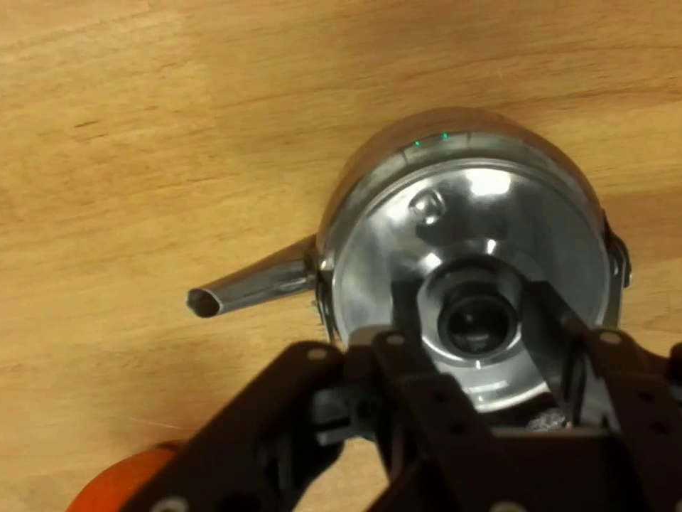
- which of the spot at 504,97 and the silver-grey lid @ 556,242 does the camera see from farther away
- The spot at 504,97.
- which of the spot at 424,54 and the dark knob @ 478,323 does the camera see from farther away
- The spot at 424,54.
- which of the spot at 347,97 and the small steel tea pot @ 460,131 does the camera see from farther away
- The spot at 347,97.
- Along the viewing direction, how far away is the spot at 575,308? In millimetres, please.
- 166 mm.
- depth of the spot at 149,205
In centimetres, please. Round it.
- 26 cm.
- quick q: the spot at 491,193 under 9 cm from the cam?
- No.
